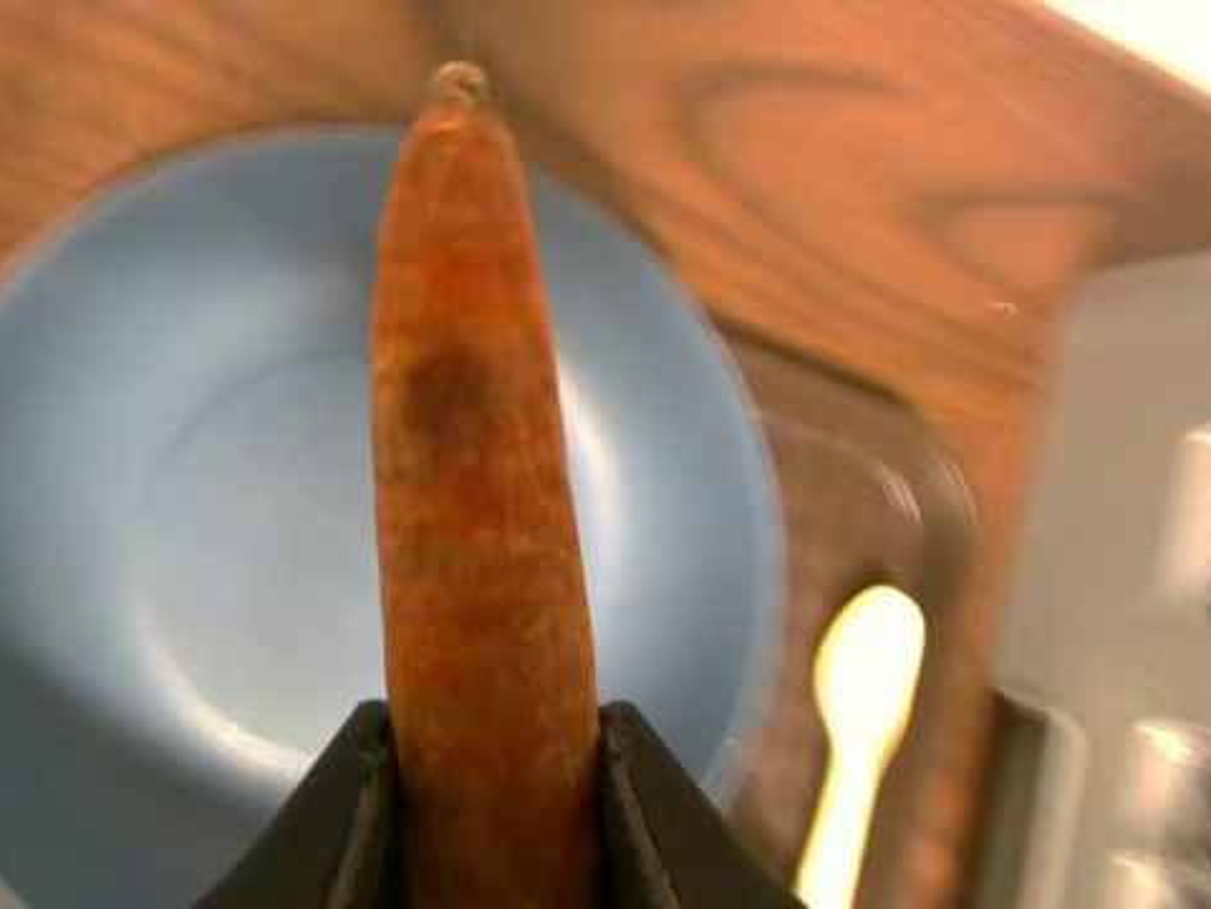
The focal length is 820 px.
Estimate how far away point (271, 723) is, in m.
0.218
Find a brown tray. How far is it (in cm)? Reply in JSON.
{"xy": [869, 481], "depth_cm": 28.5}
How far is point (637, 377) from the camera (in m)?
0.223
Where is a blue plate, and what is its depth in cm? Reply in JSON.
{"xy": [134, 592], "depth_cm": 20.6}
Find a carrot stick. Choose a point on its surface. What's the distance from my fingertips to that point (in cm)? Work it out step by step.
Where the fingertips would meet: at (478, 746), depth ≈ 9.5 cm
Carrot stick: at (488, 619), depth ≈ 8.3 cm
Forward = object depth − fingertip depth = 8.3 − 9.5 = -1.2 cm
Right of the fingertips ≈ 0.1 cm
Down from the fingertips ≈ -1.7 cm
Total distance = √(forward² + right² + down²) = √((-1.2)² + 0.1² + (-1.7)²) = 2.1 cm
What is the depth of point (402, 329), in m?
0.093
